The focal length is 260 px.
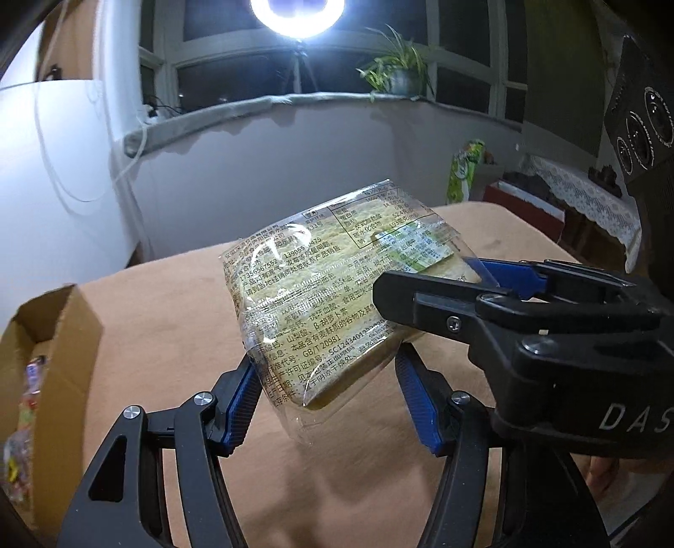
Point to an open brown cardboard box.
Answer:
[46, 337]

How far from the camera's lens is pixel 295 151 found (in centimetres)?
65.7

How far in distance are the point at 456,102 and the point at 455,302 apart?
2.07 metres

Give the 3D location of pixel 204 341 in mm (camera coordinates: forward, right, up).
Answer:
(206, -112, -54)

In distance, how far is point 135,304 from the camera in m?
0.24

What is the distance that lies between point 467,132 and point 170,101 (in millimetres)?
1403

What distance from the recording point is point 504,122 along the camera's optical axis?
77.4 cm

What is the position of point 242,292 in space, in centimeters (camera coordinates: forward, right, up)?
(10.1, -3.6, -0.5)

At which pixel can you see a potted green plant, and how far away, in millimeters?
[396, 71], 571 millimeters

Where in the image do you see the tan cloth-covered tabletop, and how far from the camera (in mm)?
(152,320), 221 mm

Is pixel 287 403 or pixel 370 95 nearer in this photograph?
pixel 287 403

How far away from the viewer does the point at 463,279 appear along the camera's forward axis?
0.11m

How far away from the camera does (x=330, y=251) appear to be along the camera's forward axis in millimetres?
108

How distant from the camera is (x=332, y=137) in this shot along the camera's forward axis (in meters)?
0.66

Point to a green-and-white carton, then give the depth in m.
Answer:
(465, 170), 0.797 m

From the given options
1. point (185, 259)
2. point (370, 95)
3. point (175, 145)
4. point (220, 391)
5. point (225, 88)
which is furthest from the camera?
point (225, 88)

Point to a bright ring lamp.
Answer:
(298, 20)

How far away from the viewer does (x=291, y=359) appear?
0.287 feet

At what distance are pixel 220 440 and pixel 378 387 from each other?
134 mm

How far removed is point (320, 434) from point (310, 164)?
699mm

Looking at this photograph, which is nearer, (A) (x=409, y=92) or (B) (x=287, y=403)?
(B) (x=287, y=403)

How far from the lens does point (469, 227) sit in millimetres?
358
